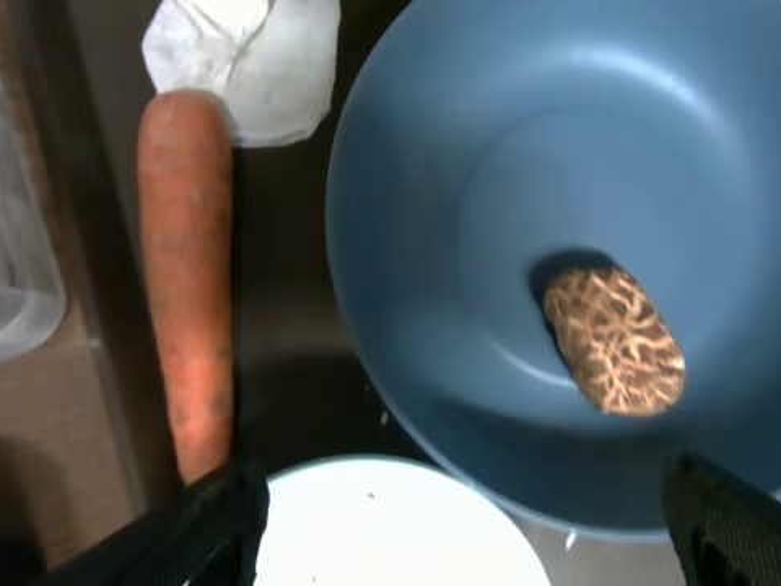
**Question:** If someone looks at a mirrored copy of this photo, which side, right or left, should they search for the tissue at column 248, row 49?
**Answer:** right

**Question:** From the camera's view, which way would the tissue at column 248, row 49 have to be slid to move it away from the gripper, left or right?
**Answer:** left

